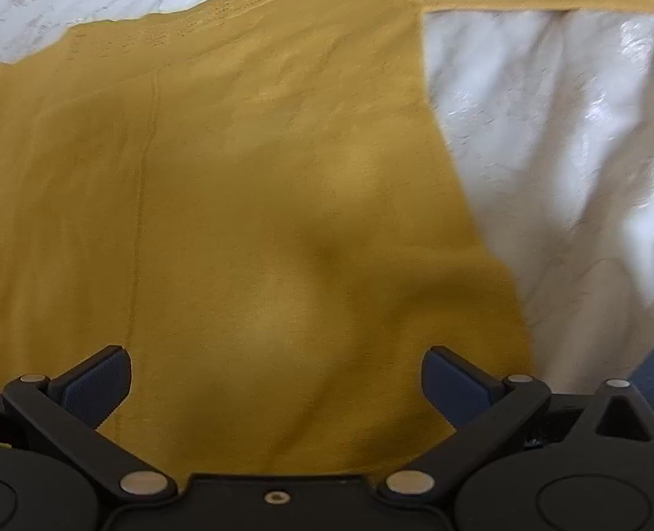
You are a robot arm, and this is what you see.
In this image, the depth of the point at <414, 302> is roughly 19.5 centimeters.
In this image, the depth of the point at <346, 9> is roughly 30.9 centimeters.
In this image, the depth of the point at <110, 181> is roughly 26.9 centimeters.
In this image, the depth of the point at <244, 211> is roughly 23.5 centimeters.
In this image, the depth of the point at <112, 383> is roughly 10.8 centimeters.
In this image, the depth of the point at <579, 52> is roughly 25.8 centimeters.
